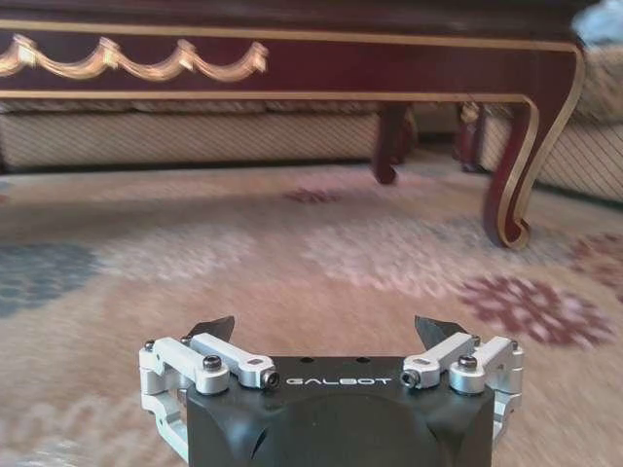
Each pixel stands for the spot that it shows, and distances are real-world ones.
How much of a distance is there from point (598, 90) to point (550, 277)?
703mm

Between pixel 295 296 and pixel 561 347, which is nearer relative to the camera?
pixel 561 347

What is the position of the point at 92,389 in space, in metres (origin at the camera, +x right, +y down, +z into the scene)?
(-0.237, 0.171, 0.420)

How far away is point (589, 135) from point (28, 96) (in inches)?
54.70

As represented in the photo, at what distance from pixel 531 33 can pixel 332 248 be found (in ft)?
1.783

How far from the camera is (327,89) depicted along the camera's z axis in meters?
0.642

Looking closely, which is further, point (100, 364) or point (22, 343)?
point (22, 343)

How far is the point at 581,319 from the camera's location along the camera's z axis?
0.559m

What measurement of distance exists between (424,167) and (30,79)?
64.31 inches

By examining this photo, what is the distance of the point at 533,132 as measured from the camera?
0.750 metres

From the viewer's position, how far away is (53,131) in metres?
1.561

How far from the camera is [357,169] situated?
1790 mm

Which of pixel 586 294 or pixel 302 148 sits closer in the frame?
pixel 586 294

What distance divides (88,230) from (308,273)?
59.6cm

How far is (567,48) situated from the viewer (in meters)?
0.699

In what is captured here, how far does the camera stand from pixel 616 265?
74.7 centimetres

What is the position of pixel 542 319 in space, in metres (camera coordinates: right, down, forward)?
(0.349, 0.124, 0.558)

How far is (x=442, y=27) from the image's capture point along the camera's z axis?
641mm

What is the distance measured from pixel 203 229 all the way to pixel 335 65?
513 millimetres

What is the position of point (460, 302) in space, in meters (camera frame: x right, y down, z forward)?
(0.247, 0.106, 0.608)

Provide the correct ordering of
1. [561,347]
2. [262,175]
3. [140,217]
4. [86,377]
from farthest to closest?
[262,175] > [140,217] > [561,347] > [86,377]

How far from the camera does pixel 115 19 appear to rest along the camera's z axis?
544 mm

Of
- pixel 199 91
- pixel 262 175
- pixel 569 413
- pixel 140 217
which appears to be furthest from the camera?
pixel 262 175
